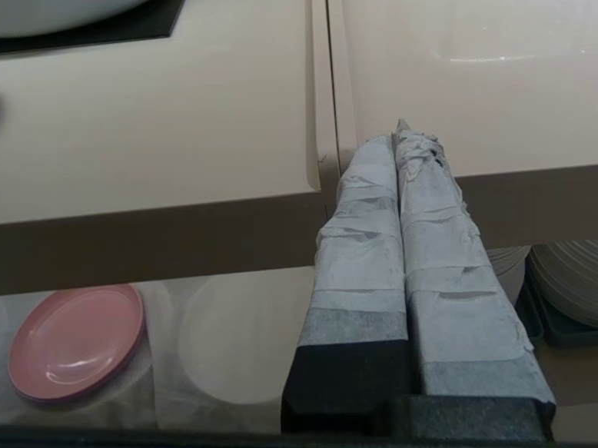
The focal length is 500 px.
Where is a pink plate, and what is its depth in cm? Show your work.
Location: (77, 338)
Endpoints: (10, 350), (139, 338)
Span in the image = √((139 − 10)² + (350 − 338)²) = 130 px
Actual span ≈ 18.9 cm
Distance = focal length × actual span ÷ span in the image = 500 × 18.9 ÷ 130 = 72.7 cm
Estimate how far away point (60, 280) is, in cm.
37.7
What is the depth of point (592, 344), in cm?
71.1
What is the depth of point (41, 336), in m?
0.71
